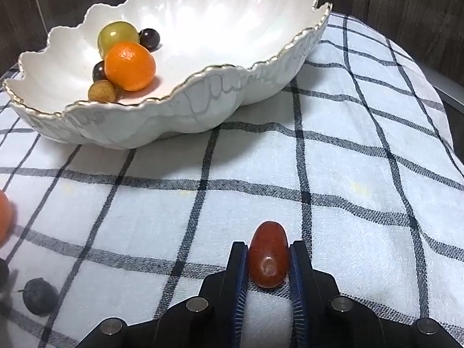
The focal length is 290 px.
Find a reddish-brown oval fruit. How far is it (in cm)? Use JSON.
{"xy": [267, 249], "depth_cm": 11.6}
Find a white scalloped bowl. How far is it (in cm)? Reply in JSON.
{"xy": [236, 39], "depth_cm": 28.2}
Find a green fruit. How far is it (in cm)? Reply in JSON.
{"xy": [113, 33], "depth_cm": 23.2}
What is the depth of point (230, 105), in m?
0.151
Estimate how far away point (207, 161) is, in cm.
17.9
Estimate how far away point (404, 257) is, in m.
0.123
